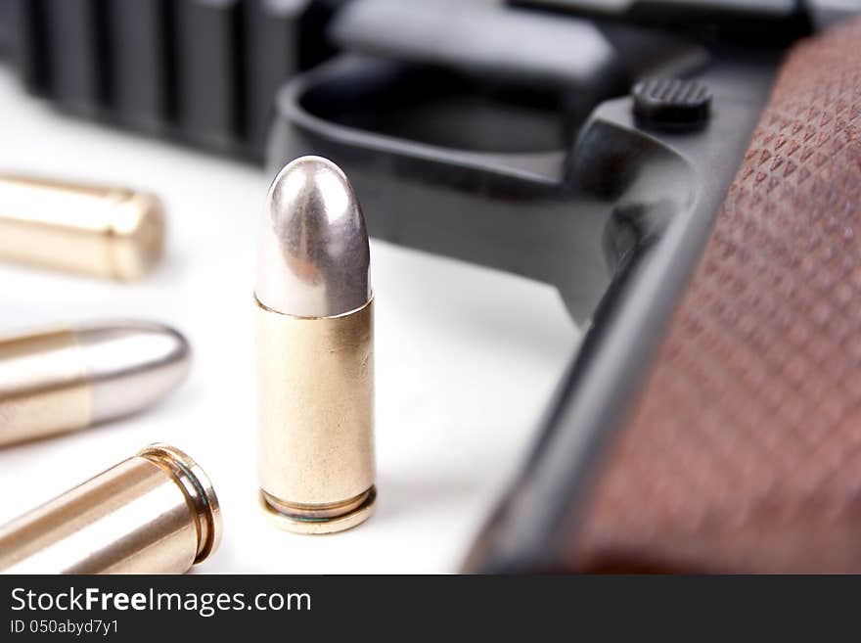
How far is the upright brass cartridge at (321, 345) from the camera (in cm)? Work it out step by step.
Opposite edges: (310, 156), (319, 535)
Real size ≈ 3.1 cm
Apparent size = √((319 − 310)² + (535 − 156)²) = 379 px
Focal length ≈ 1950 px
Depth = focal length × real size ÷ apparent size = 1950 × 3.1 ÷ 379 = 15.9 cm
